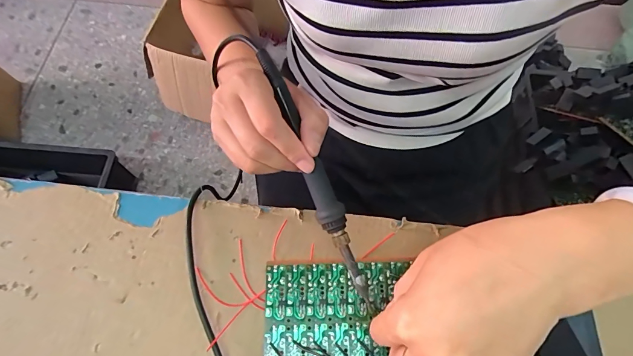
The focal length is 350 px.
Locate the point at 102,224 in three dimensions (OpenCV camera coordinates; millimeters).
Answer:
(-186, 41, 302)

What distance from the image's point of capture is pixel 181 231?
0.994ft

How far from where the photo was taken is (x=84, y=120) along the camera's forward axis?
1180 millimetres

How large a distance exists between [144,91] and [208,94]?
414 mm

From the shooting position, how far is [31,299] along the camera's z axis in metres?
0.278

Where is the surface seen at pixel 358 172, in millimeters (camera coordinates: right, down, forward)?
(52, -6, 430)

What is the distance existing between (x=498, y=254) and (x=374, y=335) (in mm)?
92

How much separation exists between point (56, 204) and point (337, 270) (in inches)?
9.99

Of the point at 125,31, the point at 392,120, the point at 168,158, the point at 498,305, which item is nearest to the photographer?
the point at 498,305

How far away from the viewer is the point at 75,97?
1.221 m

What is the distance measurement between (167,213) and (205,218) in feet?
0.118

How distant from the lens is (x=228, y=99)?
9.87 inches

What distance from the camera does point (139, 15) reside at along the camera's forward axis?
1.422 m

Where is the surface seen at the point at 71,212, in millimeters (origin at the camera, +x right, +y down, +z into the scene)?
(-216, 31, 306)

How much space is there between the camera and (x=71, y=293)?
280 millimetres

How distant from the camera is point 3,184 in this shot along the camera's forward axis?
0.310 metres

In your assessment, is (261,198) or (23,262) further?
(261,198)

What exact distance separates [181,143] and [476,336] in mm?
1155

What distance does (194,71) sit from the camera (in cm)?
90.9

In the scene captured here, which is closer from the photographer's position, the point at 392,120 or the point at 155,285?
the point at 155,285

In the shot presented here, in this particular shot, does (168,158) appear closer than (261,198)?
No

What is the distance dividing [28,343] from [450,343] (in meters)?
0.305

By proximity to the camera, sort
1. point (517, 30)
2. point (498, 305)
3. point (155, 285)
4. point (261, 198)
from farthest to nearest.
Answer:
point (261, 198), point (155, 285), point (517, 30), point (498, 305)
